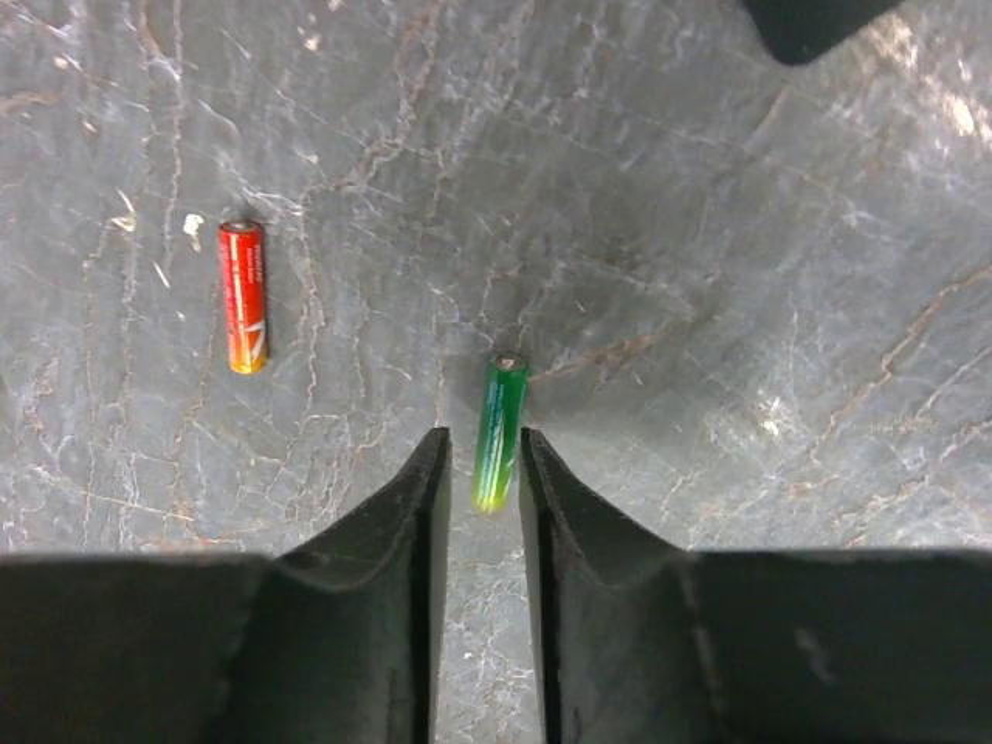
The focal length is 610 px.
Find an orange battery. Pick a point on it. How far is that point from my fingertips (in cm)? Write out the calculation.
Where the fingertips would meet: at (484, 447), depth ≈ 14.9 cm
Orange battery: at (242, 270), depth ≈ 15.9 cm
Ahead = object depth − fingertip depth = 15.9 − 14.9 = 1.0 cm
Right of the fingertips ≈ -6.4 cm
Down from the fingertips ≈ -4.5 cm
Total distance = √(ahead² + right² + down²) = √(1.0² + (-6.4)² + (-4.5)²) = 7.9 cm
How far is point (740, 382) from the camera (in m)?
0.14
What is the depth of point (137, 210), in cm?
17.2
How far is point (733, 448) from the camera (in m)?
0.14
